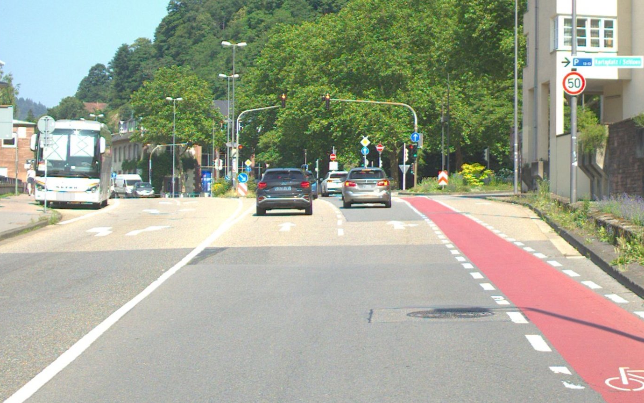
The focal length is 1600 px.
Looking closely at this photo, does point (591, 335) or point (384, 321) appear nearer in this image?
point (591, 335)

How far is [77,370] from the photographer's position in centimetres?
1194

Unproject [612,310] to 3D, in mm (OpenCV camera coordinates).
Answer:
(2906, 1076, 15949)

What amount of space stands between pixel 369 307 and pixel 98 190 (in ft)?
157

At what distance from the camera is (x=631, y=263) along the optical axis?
20403mm

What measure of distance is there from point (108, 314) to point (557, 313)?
454 centimetres

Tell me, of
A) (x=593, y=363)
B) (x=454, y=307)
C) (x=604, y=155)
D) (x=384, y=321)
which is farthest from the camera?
(x=604, y=155)

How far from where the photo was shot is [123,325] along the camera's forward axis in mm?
15253

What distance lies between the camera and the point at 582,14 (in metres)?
71.0

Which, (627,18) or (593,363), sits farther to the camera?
(627,18)

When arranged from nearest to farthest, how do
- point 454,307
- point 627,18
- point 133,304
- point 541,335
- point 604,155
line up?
point 541,335 < point 454,307 < point 133,304 < point 604,155 < point 627,18

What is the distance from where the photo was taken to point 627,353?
12648 millimetres

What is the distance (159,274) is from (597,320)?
885cm

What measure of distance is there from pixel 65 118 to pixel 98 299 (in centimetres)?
3576

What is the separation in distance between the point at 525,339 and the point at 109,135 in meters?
51.9

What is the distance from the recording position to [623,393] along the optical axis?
10.8 meters

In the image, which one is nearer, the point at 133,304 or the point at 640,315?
the point at 640,315

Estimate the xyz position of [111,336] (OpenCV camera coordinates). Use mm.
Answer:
(-1860, 1186, 14187)

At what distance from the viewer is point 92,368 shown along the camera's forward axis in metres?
12.0

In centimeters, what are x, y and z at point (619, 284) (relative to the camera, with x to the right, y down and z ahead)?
(355, 98, 1905)

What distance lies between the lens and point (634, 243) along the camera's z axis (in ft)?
75.5

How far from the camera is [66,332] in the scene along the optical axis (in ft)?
48.5

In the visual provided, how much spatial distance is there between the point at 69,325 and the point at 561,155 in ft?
198
